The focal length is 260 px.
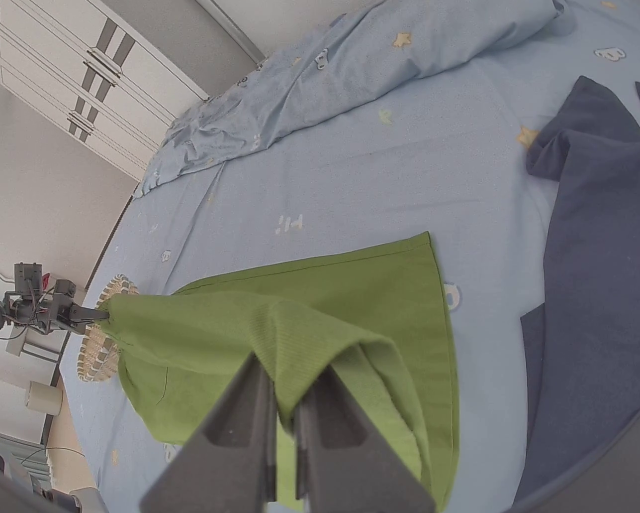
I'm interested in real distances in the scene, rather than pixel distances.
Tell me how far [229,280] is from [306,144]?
0.926 feet

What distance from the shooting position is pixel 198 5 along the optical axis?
91.5 centimetres

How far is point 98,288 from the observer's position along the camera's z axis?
797mm

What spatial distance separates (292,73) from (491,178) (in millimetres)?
481

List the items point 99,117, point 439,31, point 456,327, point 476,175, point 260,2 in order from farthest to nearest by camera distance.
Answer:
point 99,117
point 260,2
point 439,31
point 476,175
point 456,327

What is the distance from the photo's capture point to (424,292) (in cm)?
24.6

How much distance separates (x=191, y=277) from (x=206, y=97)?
106.1cm

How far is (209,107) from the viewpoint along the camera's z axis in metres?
0.845

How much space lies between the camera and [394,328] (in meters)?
0.246

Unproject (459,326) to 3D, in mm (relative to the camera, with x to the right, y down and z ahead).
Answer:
(124, 64, 220)

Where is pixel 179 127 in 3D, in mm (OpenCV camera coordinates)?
(-596, -544, 910)

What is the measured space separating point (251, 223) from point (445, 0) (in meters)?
0.531

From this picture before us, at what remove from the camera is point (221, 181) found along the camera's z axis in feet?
1.927

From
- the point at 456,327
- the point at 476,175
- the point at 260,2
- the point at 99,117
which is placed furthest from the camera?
the point at 99,117

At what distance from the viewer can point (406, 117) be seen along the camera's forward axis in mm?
347

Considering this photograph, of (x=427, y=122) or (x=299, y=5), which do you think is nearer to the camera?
(x=427, y=122)

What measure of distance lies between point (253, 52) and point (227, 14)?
0.919 ft

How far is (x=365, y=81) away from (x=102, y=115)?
1.892 m

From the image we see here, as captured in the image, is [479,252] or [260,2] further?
[260,2]

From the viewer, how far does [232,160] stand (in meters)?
0.607

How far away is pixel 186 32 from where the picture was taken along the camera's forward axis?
888 mm

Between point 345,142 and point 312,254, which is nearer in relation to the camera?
point 312,254

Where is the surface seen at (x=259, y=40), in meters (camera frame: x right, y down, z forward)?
(-0.315, -1.254, 1.158)
